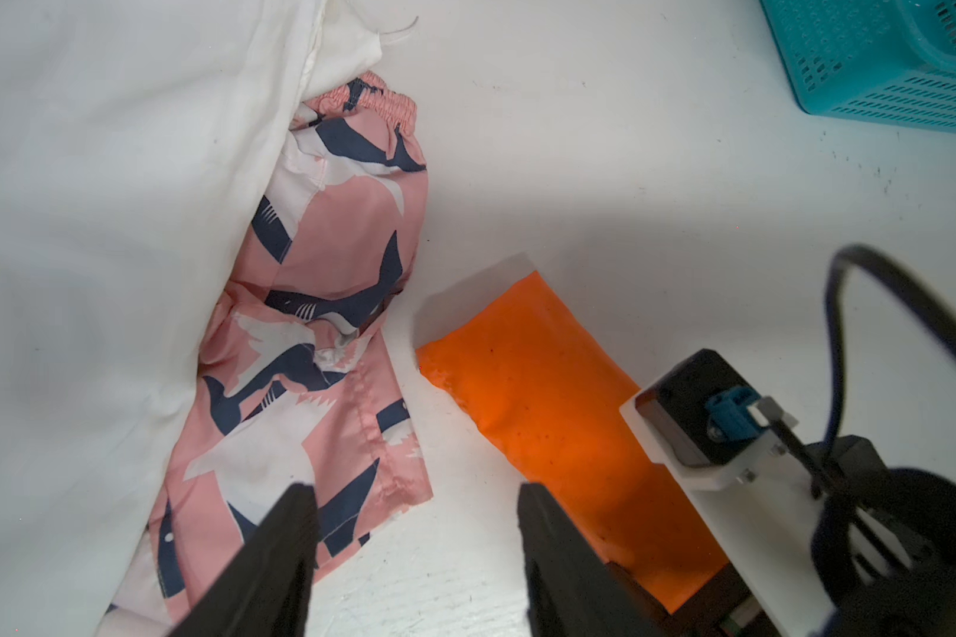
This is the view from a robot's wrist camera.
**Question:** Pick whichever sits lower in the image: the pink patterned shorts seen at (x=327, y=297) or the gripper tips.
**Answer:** the gripper tips

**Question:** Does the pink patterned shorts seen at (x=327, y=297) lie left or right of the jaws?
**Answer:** left

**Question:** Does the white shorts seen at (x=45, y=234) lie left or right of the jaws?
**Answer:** left

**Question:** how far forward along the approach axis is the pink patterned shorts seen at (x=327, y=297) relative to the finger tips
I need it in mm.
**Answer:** approx. 146 millimetres

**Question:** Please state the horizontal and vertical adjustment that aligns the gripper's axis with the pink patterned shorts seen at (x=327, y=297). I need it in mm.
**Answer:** 57 millimetres to the left / 31 millimetres down

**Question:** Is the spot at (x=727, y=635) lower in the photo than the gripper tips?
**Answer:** yes

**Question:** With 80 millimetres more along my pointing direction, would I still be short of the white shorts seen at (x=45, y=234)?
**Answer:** yes

